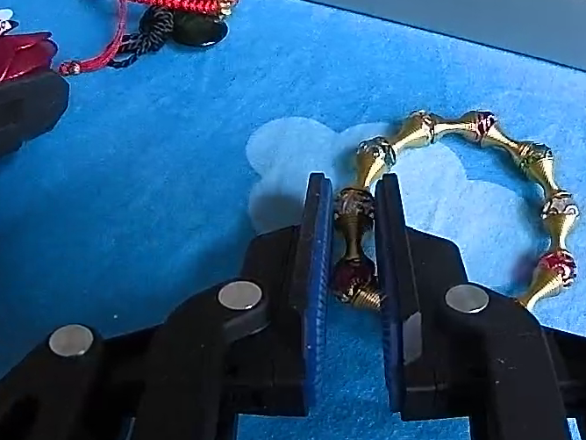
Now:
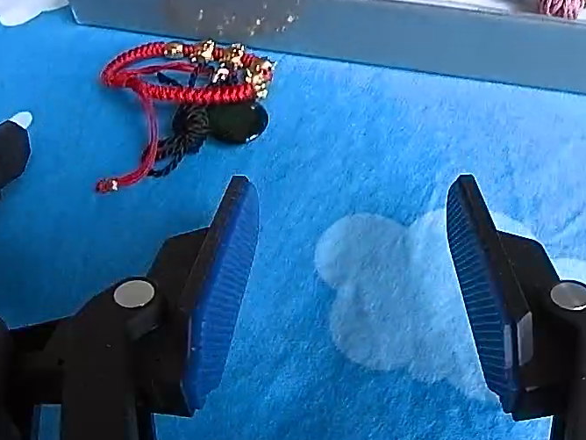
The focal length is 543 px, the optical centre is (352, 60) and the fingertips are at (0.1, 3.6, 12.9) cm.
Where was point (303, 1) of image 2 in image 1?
out of view
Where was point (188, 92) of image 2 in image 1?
out of view
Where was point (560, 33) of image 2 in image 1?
out of view
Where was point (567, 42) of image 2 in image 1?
out of view
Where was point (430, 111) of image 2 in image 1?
[377, 47]
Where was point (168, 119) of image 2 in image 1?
[137, 22]
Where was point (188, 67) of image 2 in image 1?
out of view
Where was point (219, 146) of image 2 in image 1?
[179, 49]
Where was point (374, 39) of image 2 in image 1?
out of view
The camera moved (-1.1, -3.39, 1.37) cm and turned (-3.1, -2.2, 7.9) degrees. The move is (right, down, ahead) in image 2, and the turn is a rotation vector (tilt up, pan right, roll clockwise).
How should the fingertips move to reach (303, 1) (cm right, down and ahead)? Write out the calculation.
Match in image 1: out of view, so can't triangulate
Estimated depth ≈ 18.6 cm
Right of the camera = (x - centre x) · depth / focal length = (303 - 352) · 18.6 / 543 = -1.7 cm
Down from the camera = (y - centre y) · depth / focal length = (1 - 60) · 18.6 / 543 = -2.0 cm
Offset = (right, down, depth) - fingertips = (-1.7, -2.0, 18.6) - (0.1, 3.6, 12.9) = (-1.8, -5.6, 5.7) cm
Between the fingers? no
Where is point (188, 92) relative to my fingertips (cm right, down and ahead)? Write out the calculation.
Match in image 1: out of view, so can't triangulate
Estimated depth ≈ 17.1 cm
Right of the camera = (x - centre x) · depth / focal length = (188 - 352) · 17.1 / 543 = -5.2 cm
Down from the camera = (y - centre y) · depth / focal length = (92 - 60) · 17.1 / 543 = 1.0 cm
Offset = (right, down, depth) - fingertips = (-5.2, 1.0, 17.1) - (0.1, 3.6, 12.9) = (-5.3, -2.6, 4.2) cm
Between the fingers? no
